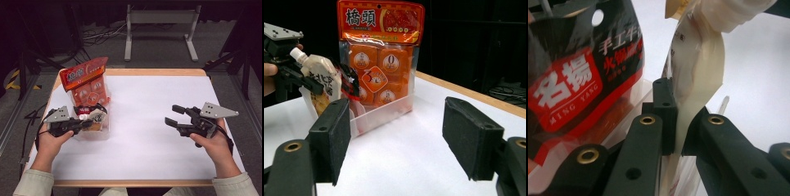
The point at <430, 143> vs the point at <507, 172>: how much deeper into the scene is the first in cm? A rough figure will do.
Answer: approx. 28 cm
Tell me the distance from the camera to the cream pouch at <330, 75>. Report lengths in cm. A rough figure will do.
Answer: approx. 29 cm
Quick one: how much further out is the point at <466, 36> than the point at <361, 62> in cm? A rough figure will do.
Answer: approx. 113 cm
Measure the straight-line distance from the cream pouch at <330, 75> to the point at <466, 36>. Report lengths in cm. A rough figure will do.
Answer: approx. 151 cm
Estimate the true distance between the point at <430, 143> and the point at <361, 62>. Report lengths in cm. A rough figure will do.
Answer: approx. 23 cm
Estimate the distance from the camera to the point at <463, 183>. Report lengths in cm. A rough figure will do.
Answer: approx. 27 cm
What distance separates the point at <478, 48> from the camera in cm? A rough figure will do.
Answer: approx. 153 cm
